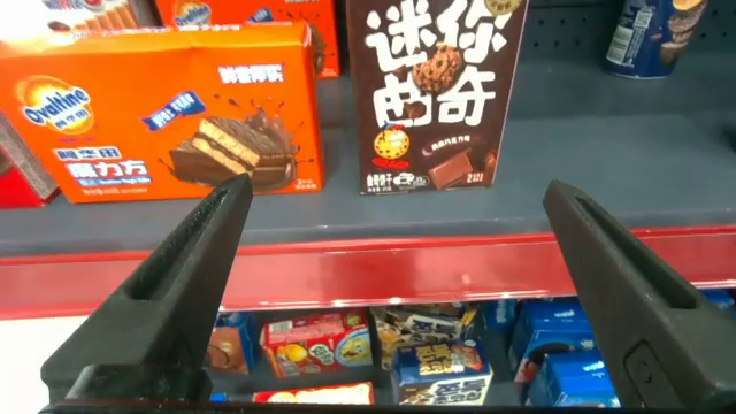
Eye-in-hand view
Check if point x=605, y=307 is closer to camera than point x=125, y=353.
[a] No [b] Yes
a
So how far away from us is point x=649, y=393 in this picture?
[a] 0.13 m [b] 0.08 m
b
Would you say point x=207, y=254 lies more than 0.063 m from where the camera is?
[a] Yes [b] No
a
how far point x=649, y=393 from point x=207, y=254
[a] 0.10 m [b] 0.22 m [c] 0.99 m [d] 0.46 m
a
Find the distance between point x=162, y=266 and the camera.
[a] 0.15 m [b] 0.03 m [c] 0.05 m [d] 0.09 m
d
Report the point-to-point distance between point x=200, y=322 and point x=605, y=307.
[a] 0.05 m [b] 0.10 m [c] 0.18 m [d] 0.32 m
b
